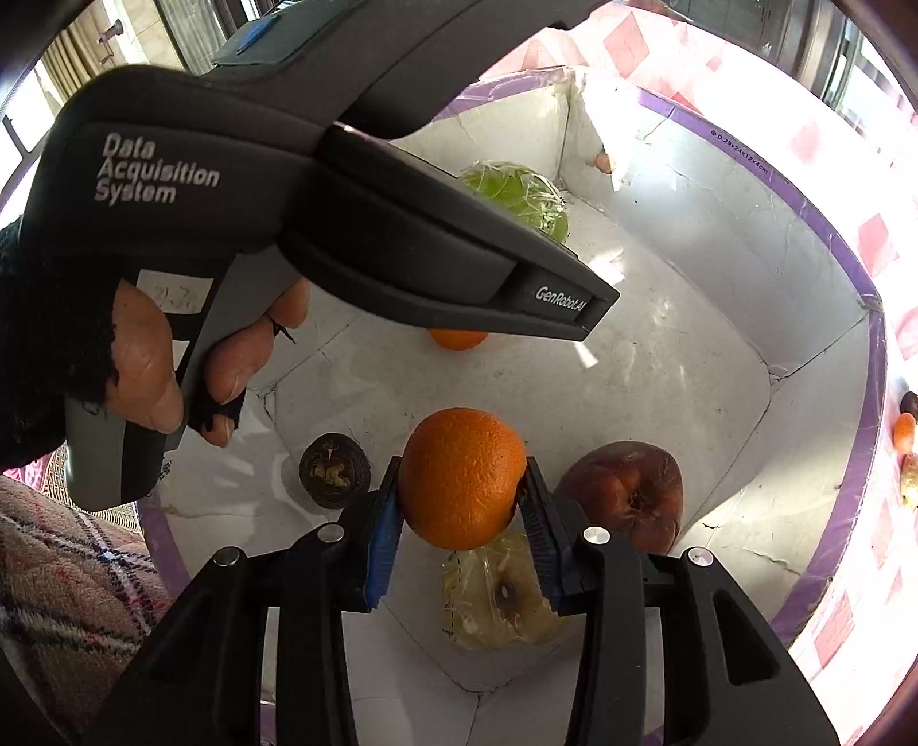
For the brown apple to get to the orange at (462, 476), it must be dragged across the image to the left.
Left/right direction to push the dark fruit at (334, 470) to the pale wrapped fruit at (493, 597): right.
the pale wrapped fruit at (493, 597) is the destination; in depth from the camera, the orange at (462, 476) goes farther
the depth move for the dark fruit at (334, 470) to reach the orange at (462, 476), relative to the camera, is closer
